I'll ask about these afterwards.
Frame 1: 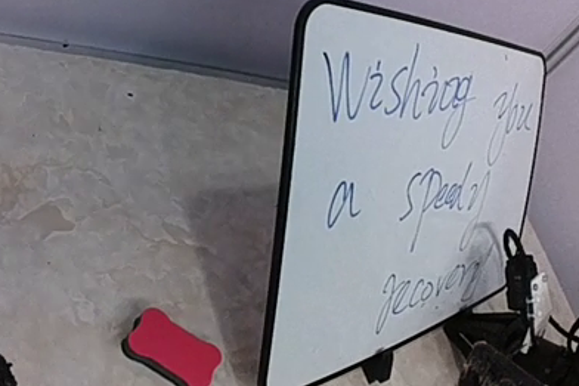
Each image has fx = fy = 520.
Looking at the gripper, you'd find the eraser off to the left in this shot.
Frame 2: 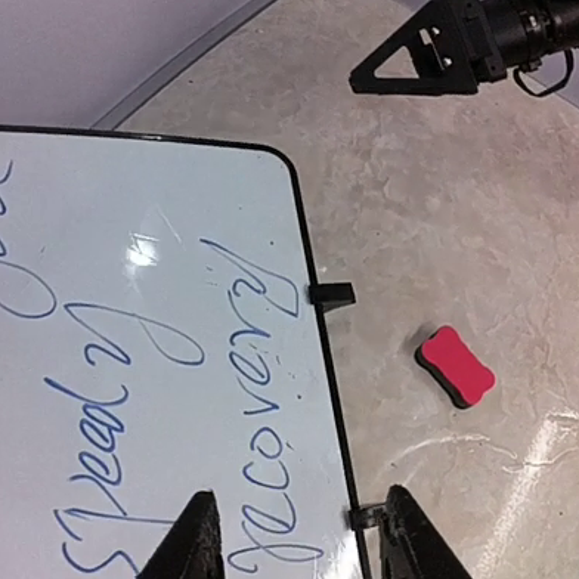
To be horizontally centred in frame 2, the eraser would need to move left.
